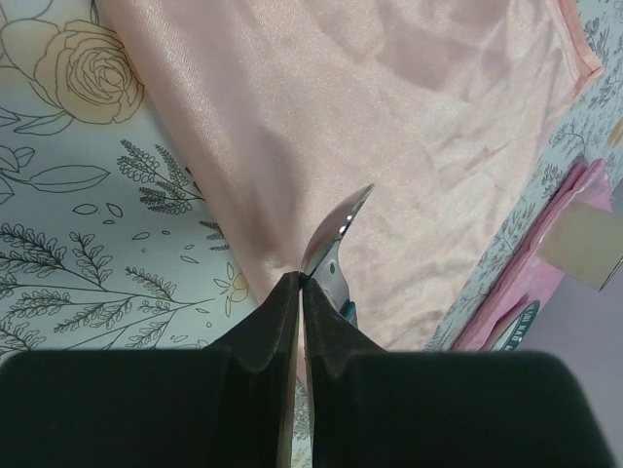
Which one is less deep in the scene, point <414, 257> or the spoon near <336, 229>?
The spoon near <336, 229>
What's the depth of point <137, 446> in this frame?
1.1 in
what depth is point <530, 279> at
20.7 in
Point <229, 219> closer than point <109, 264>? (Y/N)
N
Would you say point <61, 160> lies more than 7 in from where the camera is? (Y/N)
N
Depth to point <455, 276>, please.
13.8 in
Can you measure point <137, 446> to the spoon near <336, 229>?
4.6 in
